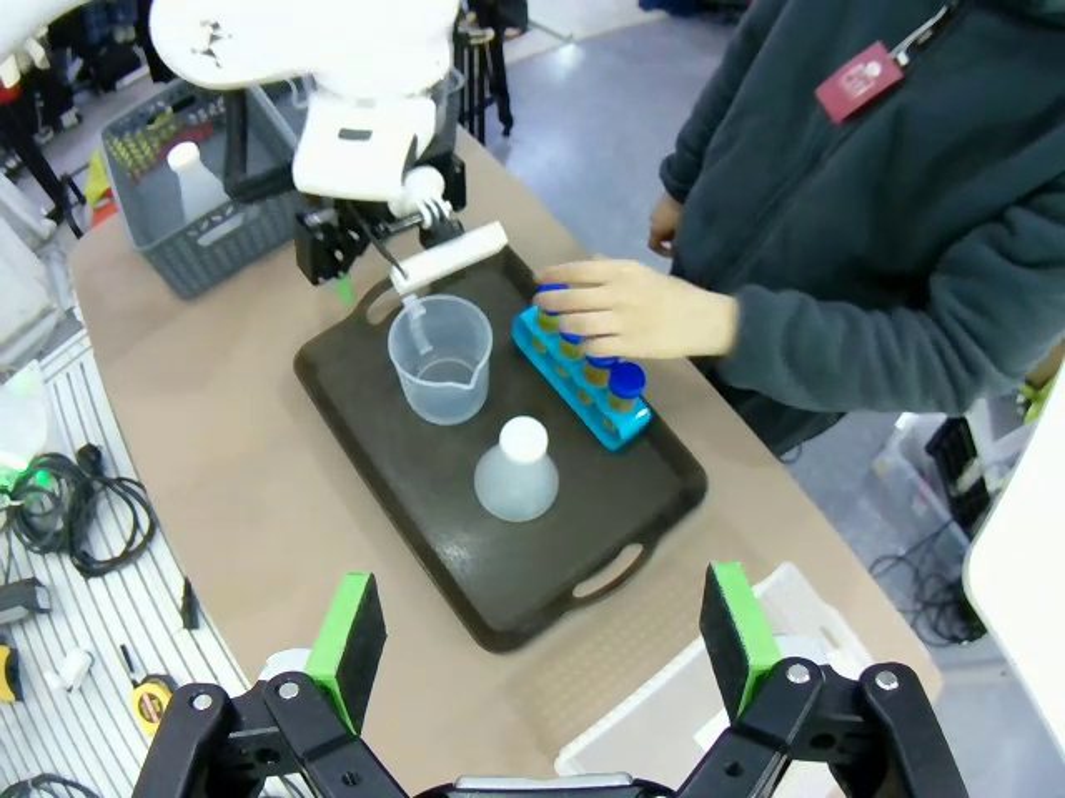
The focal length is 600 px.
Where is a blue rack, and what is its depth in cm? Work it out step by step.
Location: (616, 428)
Edge pixels: (517, 317), (635, 435)
Size in pixels = √((635 - 517)² + (435 - 317)²) = 167 px
Real size ≈ 17.4 cm
Distance from the camera = focal length × real size / size in pixels = 600 × 17.4 / 167 = 62.5 cm
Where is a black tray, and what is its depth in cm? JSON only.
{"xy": [508, 577], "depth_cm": 57.6}
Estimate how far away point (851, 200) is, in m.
0.473
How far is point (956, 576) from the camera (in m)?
1.491
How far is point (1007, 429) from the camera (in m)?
1.677
